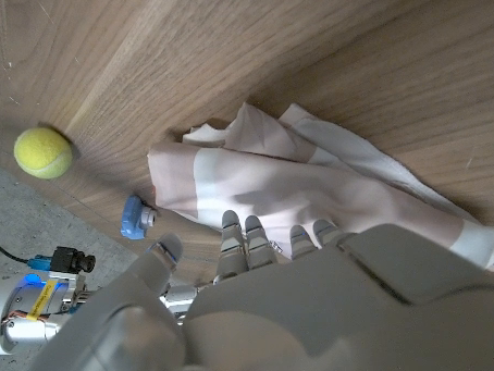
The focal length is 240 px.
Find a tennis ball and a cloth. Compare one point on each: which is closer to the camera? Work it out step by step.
Tennis ball: at (40, 148), depth ≈ 37.3 cm
Cloth: at (289, 170), depth ≈ 16.9 cm
Comparison: 16.9 < 37.3
Closer to the camera: cloth
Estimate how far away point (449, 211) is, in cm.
18.4
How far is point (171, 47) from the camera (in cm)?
17.9
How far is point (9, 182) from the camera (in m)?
1.003
